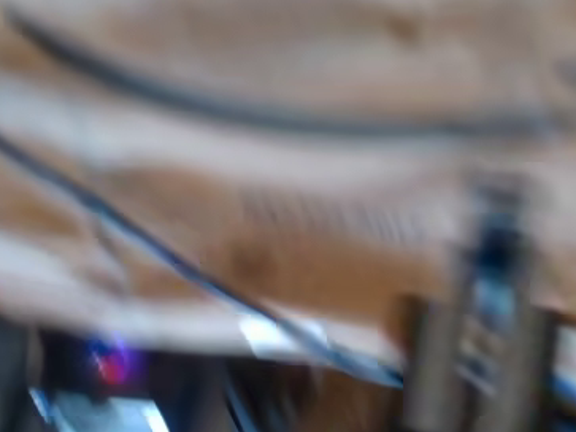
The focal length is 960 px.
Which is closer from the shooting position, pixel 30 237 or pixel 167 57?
pixel 167 57

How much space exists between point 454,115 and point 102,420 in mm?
1448

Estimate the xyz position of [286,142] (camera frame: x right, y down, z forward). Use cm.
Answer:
(-0.1, -3.3, 43.1)

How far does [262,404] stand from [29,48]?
1.553m

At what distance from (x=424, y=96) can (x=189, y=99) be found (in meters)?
0.101

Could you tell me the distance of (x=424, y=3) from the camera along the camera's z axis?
0.354m

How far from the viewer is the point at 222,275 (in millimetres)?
525

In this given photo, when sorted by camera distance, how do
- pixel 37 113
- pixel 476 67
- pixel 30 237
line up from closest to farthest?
pixel 476 67, pixel 37 113, pixel 30 237

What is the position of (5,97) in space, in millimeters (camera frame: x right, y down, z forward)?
(-125, -52, 434)

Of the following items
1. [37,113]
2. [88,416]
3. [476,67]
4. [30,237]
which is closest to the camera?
[476,67]

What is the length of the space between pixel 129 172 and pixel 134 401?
1263mm

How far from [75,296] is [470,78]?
0.285m

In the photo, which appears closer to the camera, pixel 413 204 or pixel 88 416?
pixel 413 204

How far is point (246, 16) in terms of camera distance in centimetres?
37.2

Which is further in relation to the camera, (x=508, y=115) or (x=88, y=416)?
(x=88, y=416)

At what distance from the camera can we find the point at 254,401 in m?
1.903

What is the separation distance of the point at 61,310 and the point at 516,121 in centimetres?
31.2

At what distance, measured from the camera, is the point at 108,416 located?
171.6 cm

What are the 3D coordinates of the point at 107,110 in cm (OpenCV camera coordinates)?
(-8.0, -4.7, 43.1)

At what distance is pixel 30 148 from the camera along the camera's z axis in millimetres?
464

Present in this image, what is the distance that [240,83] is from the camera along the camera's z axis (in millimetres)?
403

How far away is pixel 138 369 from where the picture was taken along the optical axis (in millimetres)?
1699

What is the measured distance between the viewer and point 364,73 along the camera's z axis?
15.27 inches
